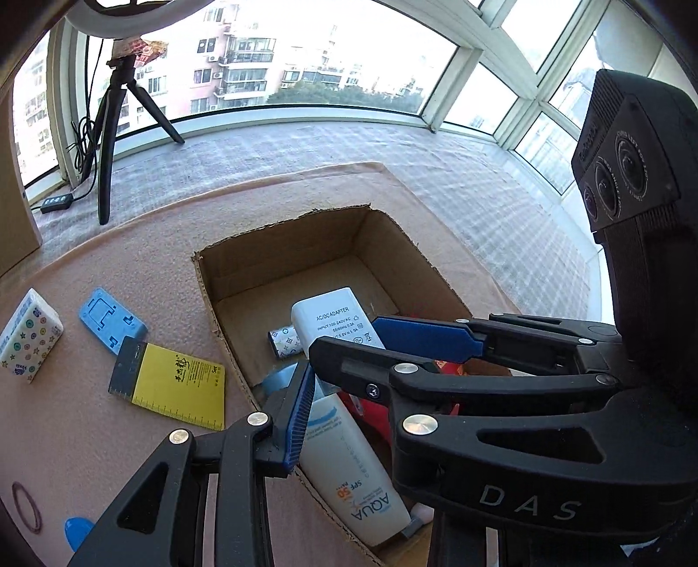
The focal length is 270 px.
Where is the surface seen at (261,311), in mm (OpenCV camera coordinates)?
(-74, 12, 213)

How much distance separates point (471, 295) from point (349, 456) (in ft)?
0.825

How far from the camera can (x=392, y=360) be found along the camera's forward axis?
84mm

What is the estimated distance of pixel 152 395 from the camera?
146mm

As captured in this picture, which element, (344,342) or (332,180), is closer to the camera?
(344,342)

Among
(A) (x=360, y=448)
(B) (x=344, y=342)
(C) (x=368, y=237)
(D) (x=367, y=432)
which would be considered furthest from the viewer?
(C) (x=368, y=237)

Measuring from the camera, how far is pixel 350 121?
0.520 meters

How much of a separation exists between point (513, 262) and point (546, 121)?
1188 mm

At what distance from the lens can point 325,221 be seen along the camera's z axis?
21.9cm

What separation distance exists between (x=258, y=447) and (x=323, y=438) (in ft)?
0.307

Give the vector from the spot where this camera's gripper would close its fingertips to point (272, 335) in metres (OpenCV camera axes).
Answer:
(-0.058, -0.007, 0.060)

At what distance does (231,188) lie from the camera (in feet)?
0.928

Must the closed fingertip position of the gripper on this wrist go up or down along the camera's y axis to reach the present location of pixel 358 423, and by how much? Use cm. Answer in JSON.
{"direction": "down", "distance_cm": 5.9}

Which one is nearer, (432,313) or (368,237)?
(432,313)

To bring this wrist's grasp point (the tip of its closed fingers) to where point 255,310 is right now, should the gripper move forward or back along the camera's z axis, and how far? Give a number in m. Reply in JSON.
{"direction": "forward", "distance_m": 0.081}

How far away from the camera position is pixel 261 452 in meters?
0.065

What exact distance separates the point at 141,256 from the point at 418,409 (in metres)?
0.270

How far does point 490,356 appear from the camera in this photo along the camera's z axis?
10.9 centimetres

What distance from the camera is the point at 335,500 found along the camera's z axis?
5.21 inches

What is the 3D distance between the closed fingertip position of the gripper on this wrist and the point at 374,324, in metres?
0.025

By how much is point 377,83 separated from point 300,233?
0.563 metres

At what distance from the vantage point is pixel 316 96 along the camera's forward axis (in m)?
0.452

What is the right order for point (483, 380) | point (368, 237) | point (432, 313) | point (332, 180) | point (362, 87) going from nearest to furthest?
point (483, 380) → point (432, 313) → point (368, 237) → point (332, 180) → point (362, 87)

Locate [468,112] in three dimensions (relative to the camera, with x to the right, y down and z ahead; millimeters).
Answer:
(463, -726, 796)

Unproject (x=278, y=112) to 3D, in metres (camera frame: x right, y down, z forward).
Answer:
(-0.139, -0.358, 0.416)

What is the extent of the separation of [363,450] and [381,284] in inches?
6.31

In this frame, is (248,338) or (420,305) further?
(420,305)
